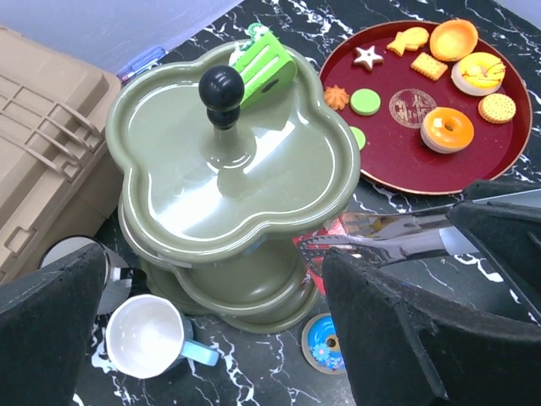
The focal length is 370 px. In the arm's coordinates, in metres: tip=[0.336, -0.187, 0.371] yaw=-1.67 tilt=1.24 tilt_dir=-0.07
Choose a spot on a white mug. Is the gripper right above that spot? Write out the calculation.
White mug: pixel (148, 333)
Where the gripper would land: (230, 306)
Error right in the image ≈ -0.088 m
Error up in the image ≈ -0.023 m
Image right, in the arm's axes = (cos(yaw), sin(yaw)) = (cos(-1.67), sin(-1.67)) = (-0.099, -0.995)
Image up, in the arm's axes = (-sin(yaw), cos(yaw)) = (0.995, -0.099)
Move = error right · image right + error up · image up = -0.088 · (-0.099, -0.995) + (-0.023) · (0.995, -0.099) = (-0.014, 0.090) m
New position = tip + move = (0.336, -0.187) + (-0.014, 0.090) = (0.322, -0.097) m
Length of the move = √((-0.014)² + 0.090²) = 0.091 m
Lined up (within 0.02 m)? 0.091 ≥ 0.02, so no
